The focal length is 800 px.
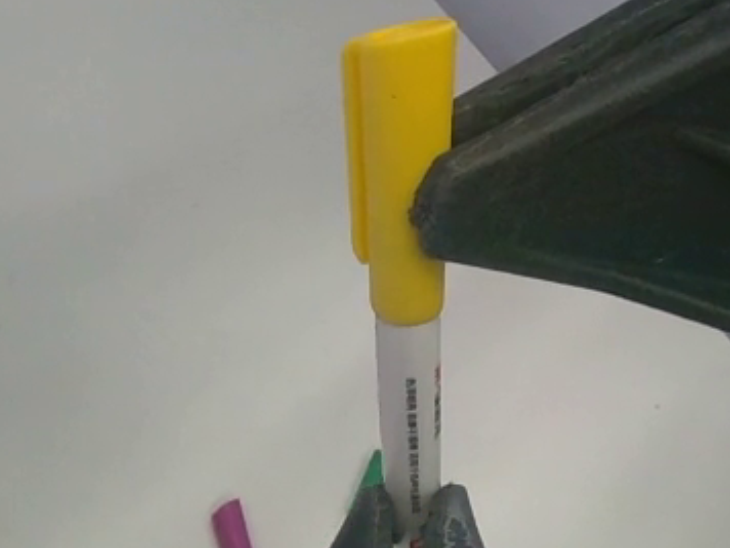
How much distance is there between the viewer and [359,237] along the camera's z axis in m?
0.112

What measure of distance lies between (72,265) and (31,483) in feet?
0.380

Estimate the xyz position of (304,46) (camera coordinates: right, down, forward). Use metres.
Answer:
(-0.041, -0.160, 0.599)

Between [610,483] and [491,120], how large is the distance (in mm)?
448

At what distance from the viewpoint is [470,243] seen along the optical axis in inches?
4.12

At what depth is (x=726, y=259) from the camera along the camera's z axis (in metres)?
0.111

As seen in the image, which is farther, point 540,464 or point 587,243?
point 540,464

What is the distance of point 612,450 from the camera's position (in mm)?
518

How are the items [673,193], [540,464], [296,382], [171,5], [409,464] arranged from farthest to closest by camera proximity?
[171,5] → [540,464] → [296,382] → [409,464] → [673,193]

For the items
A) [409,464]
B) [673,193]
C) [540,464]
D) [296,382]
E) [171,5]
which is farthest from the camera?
[171,5]

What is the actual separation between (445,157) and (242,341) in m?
0.350

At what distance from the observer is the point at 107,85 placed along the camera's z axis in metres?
0.497

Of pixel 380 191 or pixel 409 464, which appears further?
pixel 409 464

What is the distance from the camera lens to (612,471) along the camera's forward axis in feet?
1.668

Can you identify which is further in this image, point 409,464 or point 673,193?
point 409,464

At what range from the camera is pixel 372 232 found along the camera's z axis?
110 millimetres

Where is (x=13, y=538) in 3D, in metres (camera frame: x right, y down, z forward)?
(-0.146, 0.110, 0.338)

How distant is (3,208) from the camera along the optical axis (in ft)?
1.387

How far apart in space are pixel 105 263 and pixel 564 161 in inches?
14.39

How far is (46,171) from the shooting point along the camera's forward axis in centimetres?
44.6

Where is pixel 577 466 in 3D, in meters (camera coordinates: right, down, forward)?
(0.137, 0.124, 0.496)
